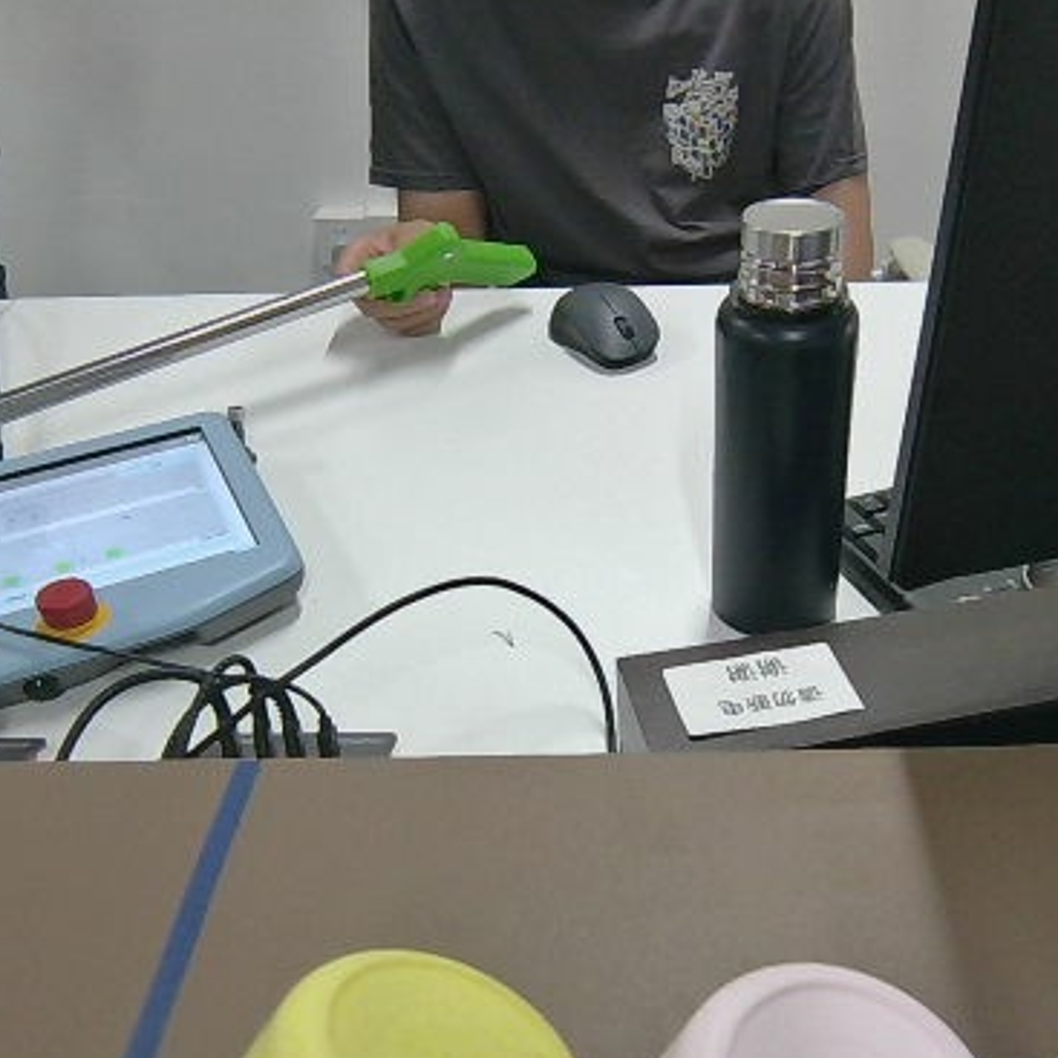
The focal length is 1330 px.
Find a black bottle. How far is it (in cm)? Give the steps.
Location: (791, 318)
Edge pixels: (717, 415), (850, 417)
Apparent span = sqrt((850 - 717)^2 + (417 - 415)^2) = 133 px
Real span: about 6.6 cm
Distance from the camera = focal length * real span / apparent span = 1330 * 6.6 / 133 = 66.0 cm
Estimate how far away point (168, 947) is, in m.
0.44
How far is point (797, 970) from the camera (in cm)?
23.0
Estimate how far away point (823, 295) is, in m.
0.63
